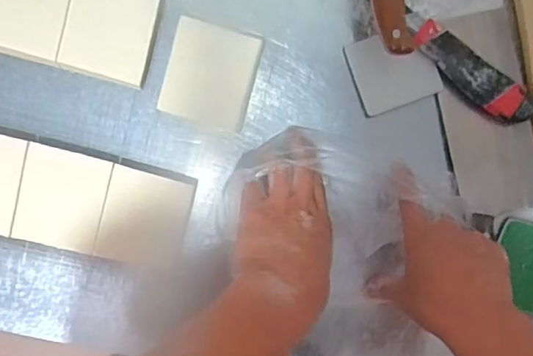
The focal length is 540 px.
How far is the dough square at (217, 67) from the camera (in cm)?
51.6
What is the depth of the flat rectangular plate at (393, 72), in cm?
54.5
